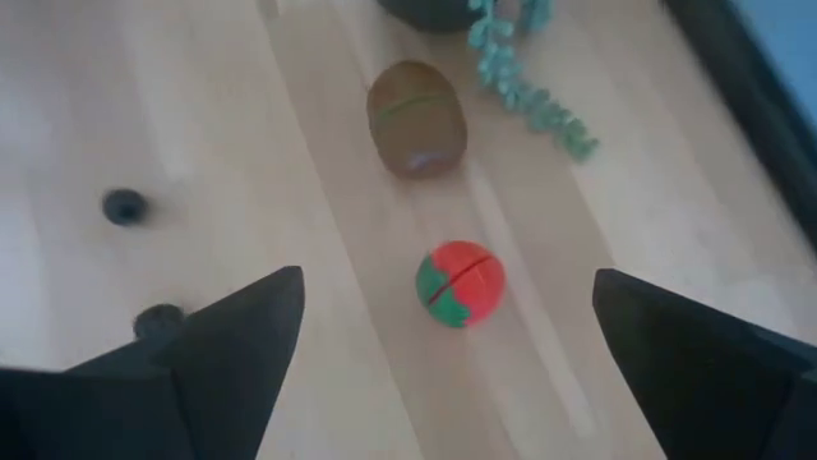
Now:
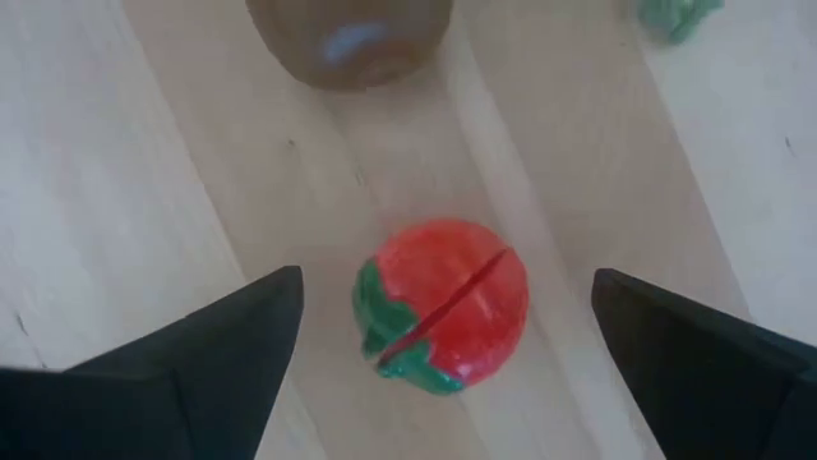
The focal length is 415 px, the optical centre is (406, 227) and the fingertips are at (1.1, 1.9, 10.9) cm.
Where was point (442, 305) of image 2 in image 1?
[459, 272]
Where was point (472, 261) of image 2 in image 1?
[474, 255]
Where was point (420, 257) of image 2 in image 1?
[448, 252]
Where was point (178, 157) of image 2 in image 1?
[323, 209]
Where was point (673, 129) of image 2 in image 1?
[586, 204]
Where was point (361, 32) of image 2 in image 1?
[428, 155]
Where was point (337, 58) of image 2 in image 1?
[417, 165]
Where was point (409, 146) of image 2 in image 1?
[444, 208]
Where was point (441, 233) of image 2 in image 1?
[458, 244]
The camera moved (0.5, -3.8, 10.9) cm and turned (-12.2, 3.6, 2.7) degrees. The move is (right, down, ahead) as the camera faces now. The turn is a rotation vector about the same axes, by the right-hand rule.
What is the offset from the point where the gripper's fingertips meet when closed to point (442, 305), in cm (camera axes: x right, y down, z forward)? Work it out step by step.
Match in image 1: (459, 272)
Lens distortion: small
Without the rotation = (459, 272) rotated by (12.2, -3.6, -2.7) degrees = (433, 181)
Shift in y = 181 - 305 = -124 px
Pixels from centre = 181 - 227 = -46 px
Depth = (focal length * move down - pixels from centre * move ahead) / shift = (415 * (-3.8) - (-46) * 10.9) / (-124) = (-1577 - (-501.4)) / (-124) = -1075.6 / (-124) = 8.7 cm
Right of the camera = (x - centre x) * depth / focal length = (442 - 406) * 8.7 / 415 = 0.8 cm
Down from the camera = (y - centre y) * depth / focal length = (305 - 227) * 8.7 / 415 = 1.6 cm
Offset = (right, down, depth) - fingertips = (0.8, 1.6, 8.7) - (1.1, 1.9, 10.9) = (-0.3, -0.3, -2.2) cm
Is that point where the fingertips would close? yes
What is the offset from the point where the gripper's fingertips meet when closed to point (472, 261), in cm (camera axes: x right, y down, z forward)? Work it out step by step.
Match in image 1: (474, 255)
Lens distortion: small
Without the rotation = (474, 255) rotated by (12.2, -3.6, -2.7) degrees = (447, 164)
Shift in y = 164 - 261 = -97 px
Pixels from centre = 164 - 227 = -63 px
Depth = (focal length * move down - pixels from centre * move ahead) / shift = (415 * (-3.8) - (-63) * 10.9) / (-97) = (-1577 - (-686.7)) / (-97) = -890.3 / (-97) = 9.2 cm
Right of the camera = (x - centre x) * depth / focal length = (472 - 406) * 9.2 / 415 = 1.5 cm
Down from the camera = (y - centre y) * depth / focal length = (261 - 227) * 9.2 / 415 = 0.8 cm
Offset = (right, down, depth) - fingertips = (1.5, 0.8, 9.2) - (1.1, 1.9, 10.9) = (0.4, -1.1, -1.7) cm
Is that point where the fingertips would close? maybe
